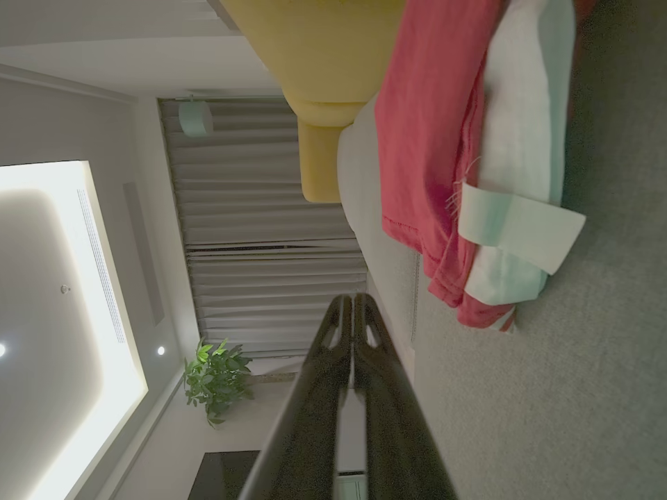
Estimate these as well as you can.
[request] what depth is pixel 207,407 at
[reply] 10.7ft
[request] Camera-wise, pixel 71,411 or pixel 624,411, which is closer?
[reply] pixel 624,411
[request] How far off is pixel 581,101 from whoever took this picture?
[reply] 0.5ft
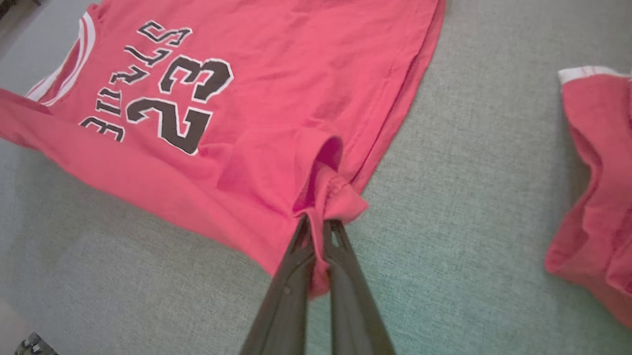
[request] what depth is pixel 207,53 at
[reply] 0.7ft
[request] Camera-wise, pixel 489,128 or pixel 141,110, which is closer?
[reply] pixel 489,128
[request] How far off is pixel 78,340 from whoever took this picture?
[reply] 0.6ft
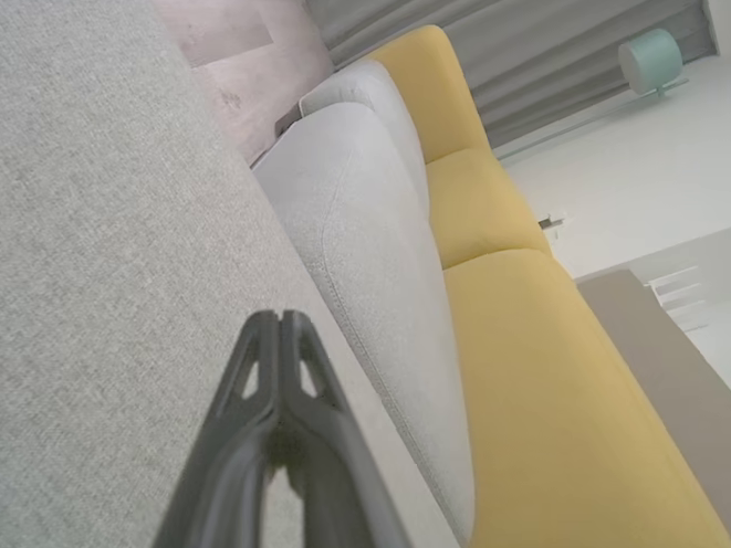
[request] what depth is pixel 544,40 at
[reply] 11.4ft
[request] Camera-wise, pixel 472,497 or pixel 628,286, which is closer?
[reply] pixel 472,497
[request] How far off is pixel 604,225 from whoever took this picture?
[reply] 7.5ft
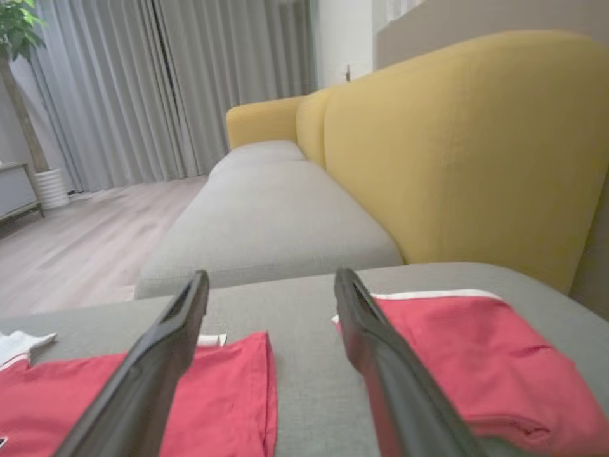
[request] what depth is pixel 269,89 at
[reply] 11.3ft
[request] Camera-wise, pixel 285,124 or pixel 292,172, which is closer?
[reply] pixel 292,172
[request] How far off is pixel 117,255 from whoever took this picture?
[reply] 5.1ft
